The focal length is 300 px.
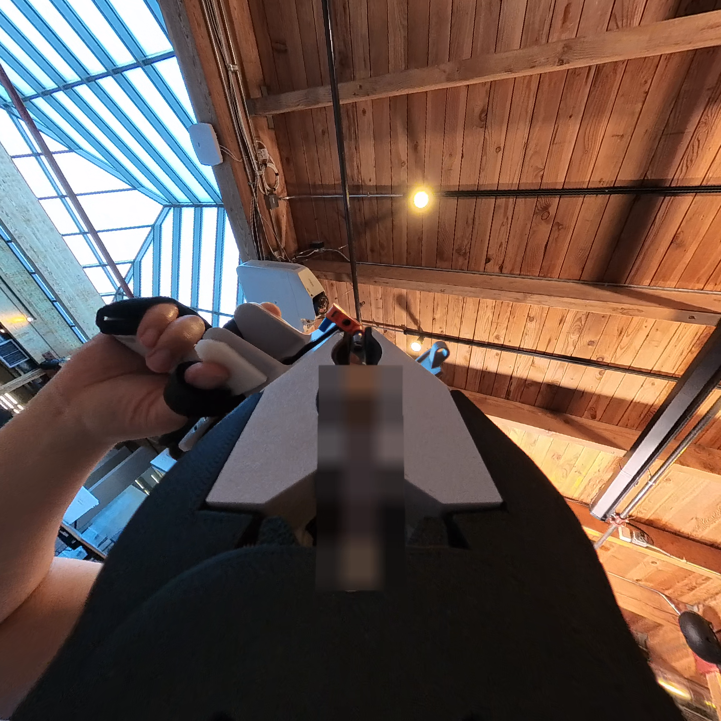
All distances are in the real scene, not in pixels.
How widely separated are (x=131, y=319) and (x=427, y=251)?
8.616 ft

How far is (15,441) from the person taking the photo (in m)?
0.179

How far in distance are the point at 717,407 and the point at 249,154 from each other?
357.1cm

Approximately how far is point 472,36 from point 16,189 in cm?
636.2

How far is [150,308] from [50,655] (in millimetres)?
257

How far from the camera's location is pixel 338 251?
2903mm

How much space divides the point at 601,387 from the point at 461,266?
5.173 feet

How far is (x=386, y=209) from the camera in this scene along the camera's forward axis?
8.179 feet

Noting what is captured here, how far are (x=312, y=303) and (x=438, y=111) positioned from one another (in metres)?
1.507

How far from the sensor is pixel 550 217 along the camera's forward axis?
6.704 feet

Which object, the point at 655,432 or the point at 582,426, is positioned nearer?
the point at 655,432

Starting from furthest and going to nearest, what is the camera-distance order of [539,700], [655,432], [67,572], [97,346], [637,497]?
[637,497]
[655,432]
[67,572]
[97,346]
[539,700]

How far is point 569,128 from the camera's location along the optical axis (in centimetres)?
175.7

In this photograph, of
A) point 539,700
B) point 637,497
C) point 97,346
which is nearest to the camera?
point 539,700

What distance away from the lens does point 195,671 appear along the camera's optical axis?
0.041m

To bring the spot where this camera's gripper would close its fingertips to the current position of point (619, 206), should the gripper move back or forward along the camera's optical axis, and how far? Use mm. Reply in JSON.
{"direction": "forward", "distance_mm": 1705}

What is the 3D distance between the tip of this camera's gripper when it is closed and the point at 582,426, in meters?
3.297

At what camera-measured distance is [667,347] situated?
2172 mm

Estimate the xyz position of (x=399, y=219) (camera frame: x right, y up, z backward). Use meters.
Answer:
(0.324, 1.160, -2.496)

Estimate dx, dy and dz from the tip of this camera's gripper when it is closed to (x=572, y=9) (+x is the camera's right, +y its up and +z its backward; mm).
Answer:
(1064, 1749, -1368)

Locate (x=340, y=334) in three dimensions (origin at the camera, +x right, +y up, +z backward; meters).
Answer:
(-0.008, 0.011, -0.125)

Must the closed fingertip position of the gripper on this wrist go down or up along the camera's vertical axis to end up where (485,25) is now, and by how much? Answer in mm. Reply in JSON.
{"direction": "up", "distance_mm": 1847}

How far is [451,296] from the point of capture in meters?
2.693

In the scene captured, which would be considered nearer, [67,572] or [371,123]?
[67,572]

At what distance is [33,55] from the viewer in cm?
465.9

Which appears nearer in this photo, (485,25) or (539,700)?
(539,700)

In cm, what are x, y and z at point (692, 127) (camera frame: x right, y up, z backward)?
(171.2, 120.4, -156.1)
